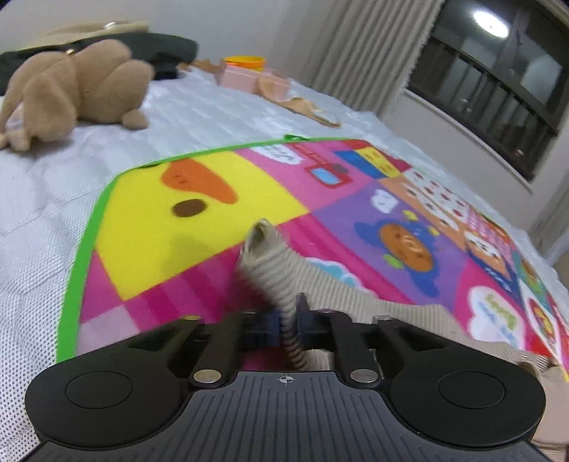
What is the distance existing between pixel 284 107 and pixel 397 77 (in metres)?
1.455

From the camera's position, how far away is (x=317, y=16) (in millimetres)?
1360

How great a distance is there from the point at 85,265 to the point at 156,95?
1.353 ft

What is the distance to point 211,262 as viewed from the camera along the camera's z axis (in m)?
0.174

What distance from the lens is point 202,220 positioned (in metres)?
0.199

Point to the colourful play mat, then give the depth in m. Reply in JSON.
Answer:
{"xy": [220, 198], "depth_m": 0.225}

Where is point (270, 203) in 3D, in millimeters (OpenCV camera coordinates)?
(-14, -30, 251)

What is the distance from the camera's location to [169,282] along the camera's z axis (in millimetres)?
151

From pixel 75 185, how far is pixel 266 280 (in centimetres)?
19.5

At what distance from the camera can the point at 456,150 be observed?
1620mm

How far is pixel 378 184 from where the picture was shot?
0.416m

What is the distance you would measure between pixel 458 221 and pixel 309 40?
1695 millimetres

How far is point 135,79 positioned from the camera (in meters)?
0.254

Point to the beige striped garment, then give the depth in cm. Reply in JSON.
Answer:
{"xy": [274, 269], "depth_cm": 14.2}

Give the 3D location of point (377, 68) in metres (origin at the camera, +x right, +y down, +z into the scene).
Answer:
(0.654, -1.192, 1.547)

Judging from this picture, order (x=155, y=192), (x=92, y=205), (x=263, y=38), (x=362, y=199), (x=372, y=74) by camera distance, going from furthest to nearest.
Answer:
(x=372, y=74), (x=263, y=38), (x=362, y=199), (x=155, y=192), (x=92, y=205)

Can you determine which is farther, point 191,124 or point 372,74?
point 372,74

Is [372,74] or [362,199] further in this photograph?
[372,74]

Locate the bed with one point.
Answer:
(42, 198)

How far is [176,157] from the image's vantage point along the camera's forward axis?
261 millimetres
